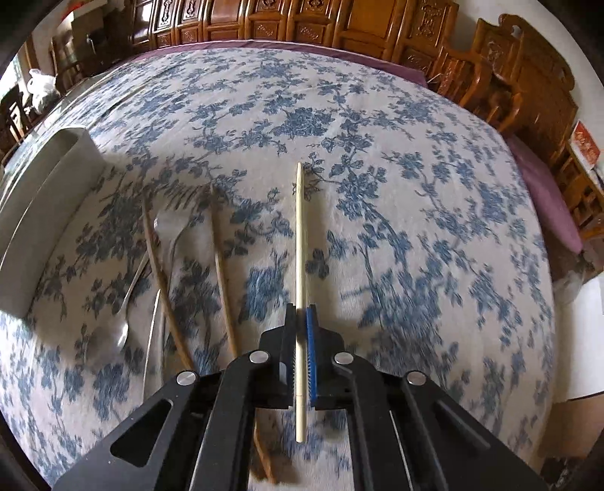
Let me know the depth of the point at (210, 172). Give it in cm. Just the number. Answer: 17.4
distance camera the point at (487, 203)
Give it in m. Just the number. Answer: 0.196
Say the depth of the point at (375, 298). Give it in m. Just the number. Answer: 0.141
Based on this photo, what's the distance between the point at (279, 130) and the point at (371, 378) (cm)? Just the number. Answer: 21.8
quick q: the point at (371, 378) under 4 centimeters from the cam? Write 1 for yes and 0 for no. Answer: 0
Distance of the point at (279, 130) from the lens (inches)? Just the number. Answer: 8.1
